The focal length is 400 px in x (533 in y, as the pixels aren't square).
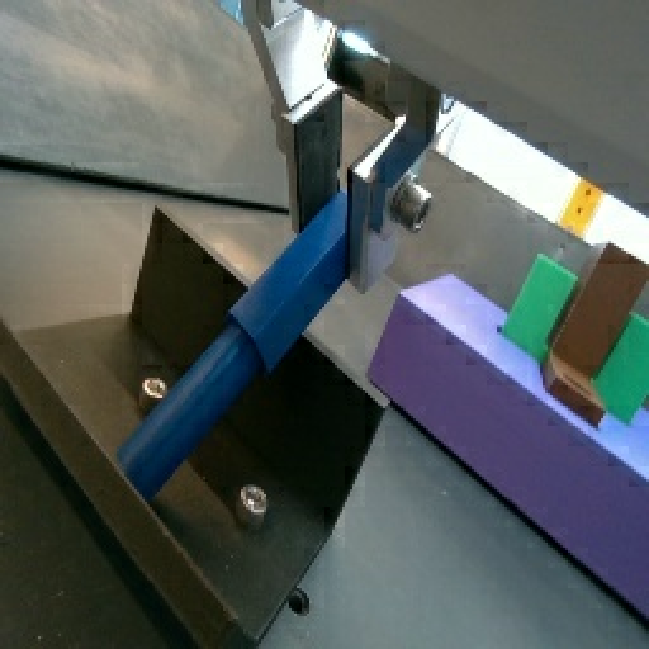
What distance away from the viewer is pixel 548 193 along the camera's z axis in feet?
2.728

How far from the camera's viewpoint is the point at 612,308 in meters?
0.273

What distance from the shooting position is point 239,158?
47.5cm

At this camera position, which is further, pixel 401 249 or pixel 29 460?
pixel 401 249

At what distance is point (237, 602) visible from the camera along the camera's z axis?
0.110m

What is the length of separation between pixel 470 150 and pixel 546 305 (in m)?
0.680

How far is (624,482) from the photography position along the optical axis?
0.209m

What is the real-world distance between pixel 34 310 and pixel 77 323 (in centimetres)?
2.3

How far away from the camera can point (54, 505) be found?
4.45 inches

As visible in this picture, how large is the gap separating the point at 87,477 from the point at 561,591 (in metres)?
0.224

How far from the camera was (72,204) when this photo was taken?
0.860 feet

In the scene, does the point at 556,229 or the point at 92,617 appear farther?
the point at 556,229

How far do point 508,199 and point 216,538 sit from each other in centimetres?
50.0

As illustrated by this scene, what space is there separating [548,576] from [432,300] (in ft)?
0.471

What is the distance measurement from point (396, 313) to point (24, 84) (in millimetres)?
278

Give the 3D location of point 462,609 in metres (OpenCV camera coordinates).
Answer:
(0.059, 0.087, 0.159)

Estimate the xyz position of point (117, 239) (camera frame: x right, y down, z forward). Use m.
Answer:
(-0.130, -0.041, 0.256)

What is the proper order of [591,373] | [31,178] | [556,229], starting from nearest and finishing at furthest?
[31,178]
[591,373]
[556,229]

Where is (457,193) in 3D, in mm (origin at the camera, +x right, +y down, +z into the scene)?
(187, -131, 527)

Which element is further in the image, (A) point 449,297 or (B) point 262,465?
(A) point 449,297

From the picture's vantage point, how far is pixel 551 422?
0.223 m

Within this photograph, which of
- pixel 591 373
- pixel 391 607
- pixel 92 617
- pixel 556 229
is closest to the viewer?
pixel 92 617

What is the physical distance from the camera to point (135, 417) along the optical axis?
0.466 ft
